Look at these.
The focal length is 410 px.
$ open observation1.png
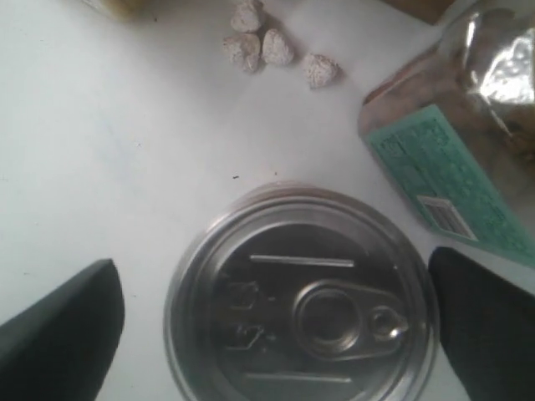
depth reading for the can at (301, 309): 4.1 inches
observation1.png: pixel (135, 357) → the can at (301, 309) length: 6.3 inches
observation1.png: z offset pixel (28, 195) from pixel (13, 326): 6.0 inches
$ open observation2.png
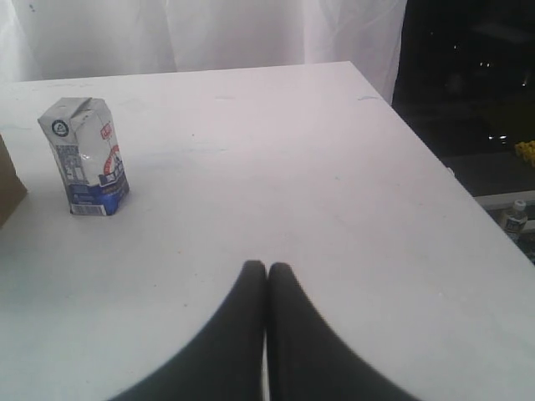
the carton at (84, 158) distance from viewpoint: 14.3 inches
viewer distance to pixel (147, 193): 16.8 inches
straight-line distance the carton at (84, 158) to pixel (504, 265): 14.1 inches
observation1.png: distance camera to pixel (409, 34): 9.1 inches
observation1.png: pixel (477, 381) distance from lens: 3.1 inches
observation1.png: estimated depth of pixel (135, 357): 9.0 inches
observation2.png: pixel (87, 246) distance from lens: 14.4 inches
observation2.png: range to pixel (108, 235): 14.9 inches
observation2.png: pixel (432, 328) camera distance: 11.1 inches
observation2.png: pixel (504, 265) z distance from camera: 12.8 inches
